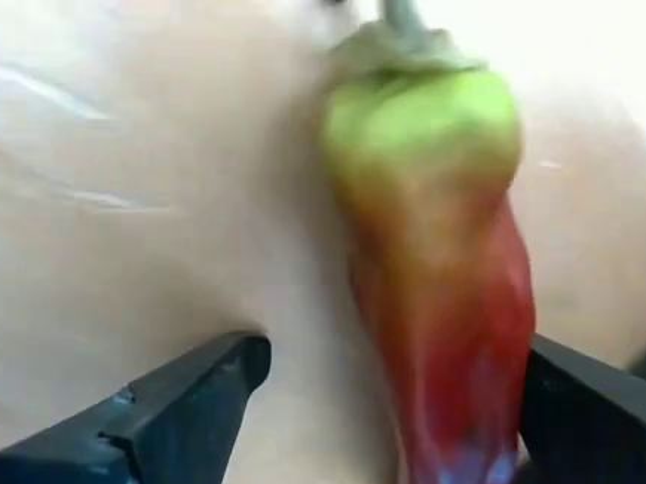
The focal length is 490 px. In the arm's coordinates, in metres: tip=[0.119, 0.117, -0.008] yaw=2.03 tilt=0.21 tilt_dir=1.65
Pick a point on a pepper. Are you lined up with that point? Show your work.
Pepper: pixel (440, 267)
Where the gripper would land: (385, 351)
Offset right in the image ≈ 0.003 m
Offset up in the image ≈ 0.029 m
Image right, in the arm's axes = (cos(yaw), sin(yaw)) = (cos(2.03), sin(2.03)) = (-0.443, 0.896)
Image up, in the arm's axes = (-sin(yaw), cos(yaw)) = (-0.896, -0.443)
Move = offset right × image right + offset up × image up = 0.003 × (-0.443, 0.896) + 0.029 × (-0.896, -0.443) = (-0.027, -0.010) m
Target = tip + move = (0.119, 0.117) + (-0.027, -0.010) = (0.092, 0.107) m
Distance to move = √((-0.027)² + (-0.010)²) = 0.029 m
Lined up (within 0.02 m)? 0.029 ≥ 0.02, so no
